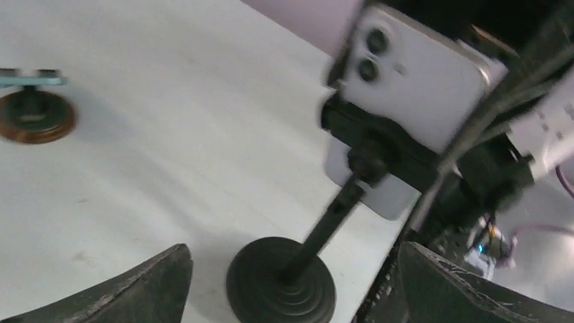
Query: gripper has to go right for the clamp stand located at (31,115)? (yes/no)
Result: no
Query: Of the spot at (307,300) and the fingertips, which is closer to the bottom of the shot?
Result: the spot at (307,300)
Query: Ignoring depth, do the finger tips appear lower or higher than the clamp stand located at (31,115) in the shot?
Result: lower
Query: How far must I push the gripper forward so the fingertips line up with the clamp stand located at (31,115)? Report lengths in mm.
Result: 276 millimetres
